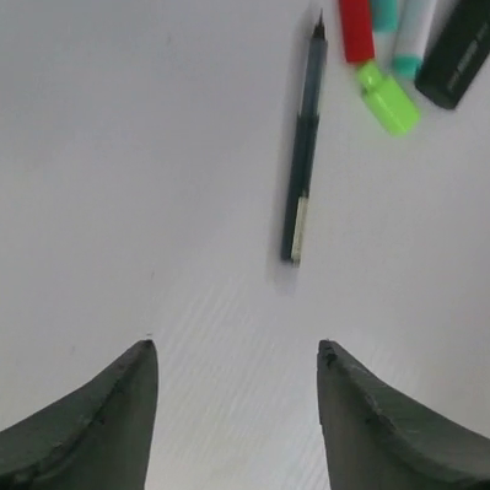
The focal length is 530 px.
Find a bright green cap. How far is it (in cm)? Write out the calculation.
Position in the image: (386, 97)
Edge pixels: (360, 67), (410, 128)
Span in the image = √((410 − 360)² + (128 − 67)²) = 79 px
Real span ≈ 3.6 cm
Depth = focal length × real span ÷ span in the image = 530 × 3.6 ÷ 79 = 24.2 cm
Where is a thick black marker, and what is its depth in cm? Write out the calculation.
Position in the image: (451, 71)
Edge pixels: (444, 26), (488, 53)
Span in the image = √((488 − 444)² + (53 − 26)²) = 52 px
Real span ≈ 2.4 cm
Depth = focal length × real span ÷ span in the image = 530 × 2.4 ÷ 52 = 24.5 cm
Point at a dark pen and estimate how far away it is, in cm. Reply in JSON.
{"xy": [299, 186], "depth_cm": 23.4}
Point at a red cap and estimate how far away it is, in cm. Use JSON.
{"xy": [360, 38], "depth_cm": 22.6}
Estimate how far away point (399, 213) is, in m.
0.26
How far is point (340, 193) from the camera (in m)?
0.25
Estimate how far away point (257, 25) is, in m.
0.22
